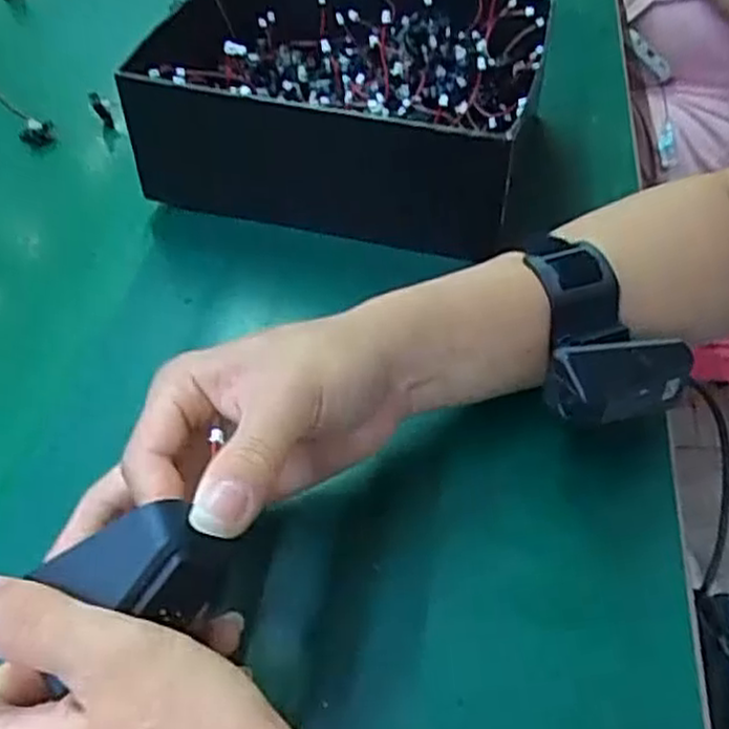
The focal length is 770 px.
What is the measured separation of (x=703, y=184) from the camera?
370 millimetres

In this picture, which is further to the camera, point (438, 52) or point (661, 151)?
point (661, 151)

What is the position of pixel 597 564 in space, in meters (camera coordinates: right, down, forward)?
(0.101, 0.087, 0.334)

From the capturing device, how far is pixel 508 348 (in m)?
0.336

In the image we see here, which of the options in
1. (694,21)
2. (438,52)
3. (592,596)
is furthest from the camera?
(694,21)

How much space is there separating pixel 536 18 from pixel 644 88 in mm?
394

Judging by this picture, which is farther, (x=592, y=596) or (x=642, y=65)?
(x=642, y=65)

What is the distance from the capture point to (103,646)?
0.207 metres

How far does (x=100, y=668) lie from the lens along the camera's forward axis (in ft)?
0.670

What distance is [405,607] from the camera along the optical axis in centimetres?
32.1

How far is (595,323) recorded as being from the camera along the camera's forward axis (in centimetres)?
34.4

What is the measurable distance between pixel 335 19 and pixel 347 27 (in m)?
0.013

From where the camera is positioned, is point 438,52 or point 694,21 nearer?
point 438,52

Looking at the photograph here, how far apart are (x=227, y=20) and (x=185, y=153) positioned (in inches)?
5.24

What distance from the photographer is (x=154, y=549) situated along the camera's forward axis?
0.225m

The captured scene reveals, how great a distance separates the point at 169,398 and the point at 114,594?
0.079 meters

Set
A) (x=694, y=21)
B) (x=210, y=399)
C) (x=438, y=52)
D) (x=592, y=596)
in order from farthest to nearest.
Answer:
(x=694, y=21), (x=438, y=52), (x=592, y=596), (x=210, y=399)

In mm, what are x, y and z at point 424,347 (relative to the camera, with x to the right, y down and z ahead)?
(25, -7, 321)

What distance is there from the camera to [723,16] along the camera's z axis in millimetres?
815

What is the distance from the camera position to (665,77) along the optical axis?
837 mm

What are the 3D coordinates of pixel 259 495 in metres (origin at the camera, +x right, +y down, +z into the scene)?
(-0.033, 0.041, 0.246)

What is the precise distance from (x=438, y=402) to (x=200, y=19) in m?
0.351

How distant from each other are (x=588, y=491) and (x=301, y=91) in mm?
308
